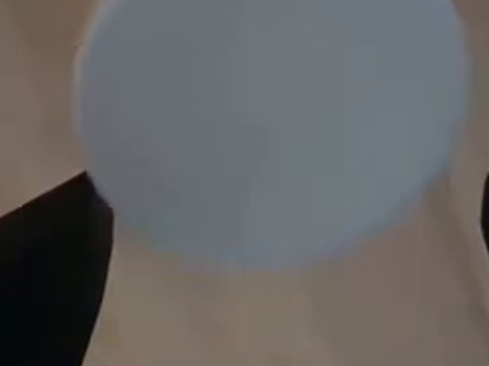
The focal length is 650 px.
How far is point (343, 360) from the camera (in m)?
0.189
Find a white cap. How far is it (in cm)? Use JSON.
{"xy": [272, 79], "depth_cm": 7.6}
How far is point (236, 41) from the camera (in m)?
0.074
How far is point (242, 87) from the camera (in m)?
0.076
